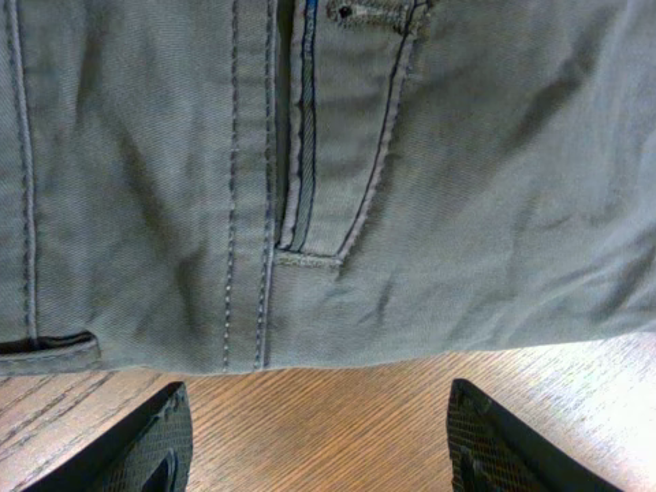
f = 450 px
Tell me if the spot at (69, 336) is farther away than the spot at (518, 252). nope
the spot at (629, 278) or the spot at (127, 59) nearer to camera spot at (127, 59)
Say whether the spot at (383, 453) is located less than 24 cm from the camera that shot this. yep
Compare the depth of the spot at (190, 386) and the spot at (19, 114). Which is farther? spot at (190, 386)
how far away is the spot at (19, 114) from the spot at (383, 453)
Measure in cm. 16.3
